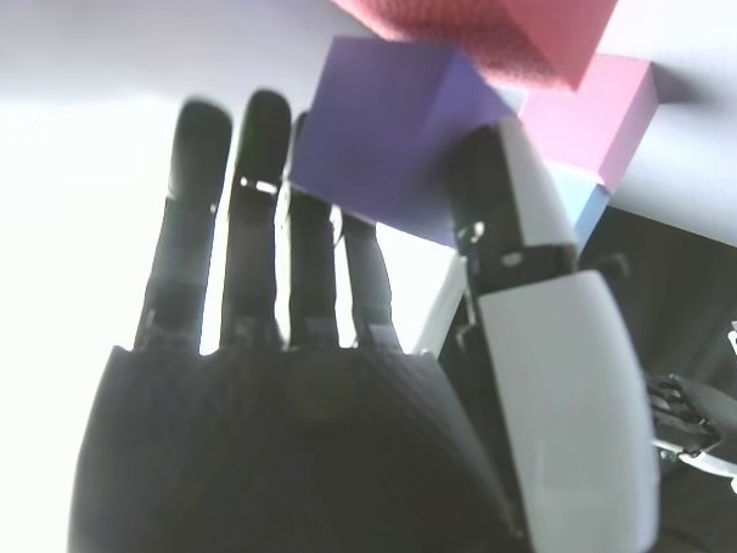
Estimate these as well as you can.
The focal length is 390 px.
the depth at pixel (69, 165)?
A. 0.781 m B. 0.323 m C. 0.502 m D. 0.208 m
D
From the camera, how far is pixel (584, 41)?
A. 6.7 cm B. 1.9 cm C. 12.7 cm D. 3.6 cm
C
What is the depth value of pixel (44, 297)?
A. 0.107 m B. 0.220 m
B
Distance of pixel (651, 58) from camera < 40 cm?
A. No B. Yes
B
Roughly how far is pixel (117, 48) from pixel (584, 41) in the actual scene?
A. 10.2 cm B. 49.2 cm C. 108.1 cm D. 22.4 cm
D
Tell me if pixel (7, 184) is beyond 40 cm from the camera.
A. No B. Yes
A
